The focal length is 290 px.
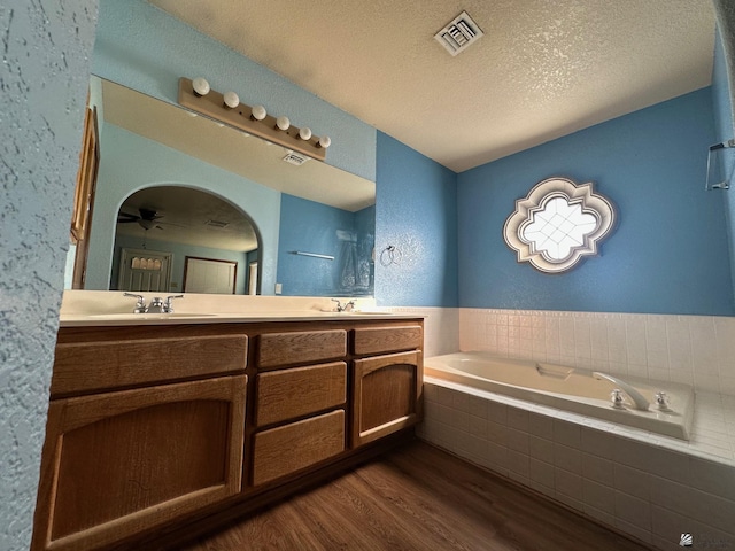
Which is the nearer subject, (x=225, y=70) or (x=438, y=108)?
(x=225, y=70)

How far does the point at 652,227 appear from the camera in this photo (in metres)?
1.92

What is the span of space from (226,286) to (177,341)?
0.60 metres

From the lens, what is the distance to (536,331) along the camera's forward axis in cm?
237

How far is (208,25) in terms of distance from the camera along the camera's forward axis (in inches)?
59.2

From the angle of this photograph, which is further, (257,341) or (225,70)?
(225,70)

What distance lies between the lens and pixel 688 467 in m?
1.03

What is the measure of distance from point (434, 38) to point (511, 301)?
2.02m

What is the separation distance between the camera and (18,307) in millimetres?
281

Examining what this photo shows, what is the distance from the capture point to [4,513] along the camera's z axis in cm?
27

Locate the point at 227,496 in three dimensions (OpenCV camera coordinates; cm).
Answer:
(-52, 82, 108)

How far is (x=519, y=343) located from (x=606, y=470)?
4.36ft

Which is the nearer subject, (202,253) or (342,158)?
(202,253)

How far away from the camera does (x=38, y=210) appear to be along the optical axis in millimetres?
302

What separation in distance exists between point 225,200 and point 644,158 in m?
2.74

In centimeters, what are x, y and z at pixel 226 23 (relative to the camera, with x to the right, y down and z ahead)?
(-72, -129, 149)

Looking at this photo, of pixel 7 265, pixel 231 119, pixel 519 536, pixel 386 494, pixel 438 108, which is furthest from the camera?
pixel 438 108

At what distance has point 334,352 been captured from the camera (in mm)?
1432

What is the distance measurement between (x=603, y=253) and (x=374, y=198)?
5.63 ft

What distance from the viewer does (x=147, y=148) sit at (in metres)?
1.41

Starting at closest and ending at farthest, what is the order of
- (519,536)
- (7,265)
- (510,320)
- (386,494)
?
(7,265)
(519,536)
(386,494)
(510,320)

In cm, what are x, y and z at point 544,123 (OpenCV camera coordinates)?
(134, -115, 221)

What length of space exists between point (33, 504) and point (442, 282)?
2729 mm
